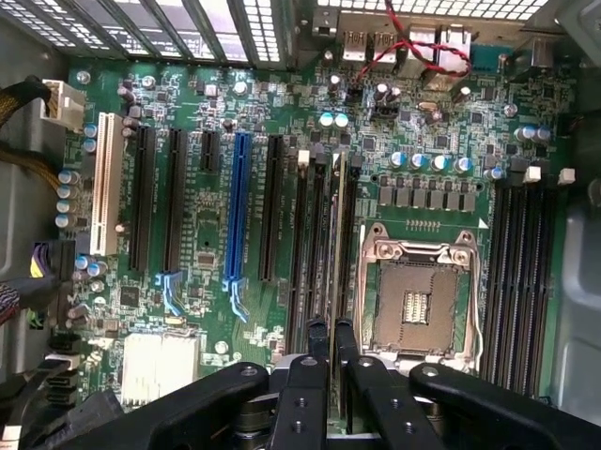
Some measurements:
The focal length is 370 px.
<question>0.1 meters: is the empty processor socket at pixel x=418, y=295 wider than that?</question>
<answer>no</answer>
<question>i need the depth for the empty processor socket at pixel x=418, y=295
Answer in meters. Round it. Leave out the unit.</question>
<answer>0.23</answer>
